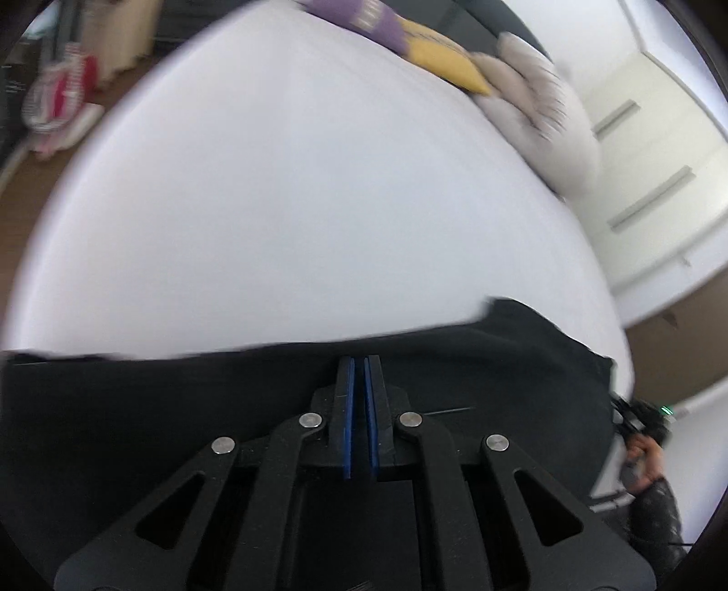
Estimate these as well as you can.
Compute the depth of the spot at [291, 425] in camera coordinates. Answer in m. 0.071m.
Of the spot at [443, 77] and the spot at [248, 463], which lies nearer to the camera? The spot at [248, 463].
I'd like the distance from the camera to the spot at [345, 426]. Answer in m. 0.075m.
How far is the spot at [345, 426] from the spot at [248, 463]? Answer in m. 0.029m.
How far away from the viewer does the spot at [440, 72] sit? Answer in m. 0.797m.
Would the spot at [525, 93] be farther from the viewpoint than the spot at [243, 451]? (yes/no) Yes.
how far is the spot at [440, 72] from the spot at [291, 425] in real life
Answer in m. 1.215m.
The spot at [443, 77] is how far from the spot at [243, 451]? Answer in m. 1.238m.
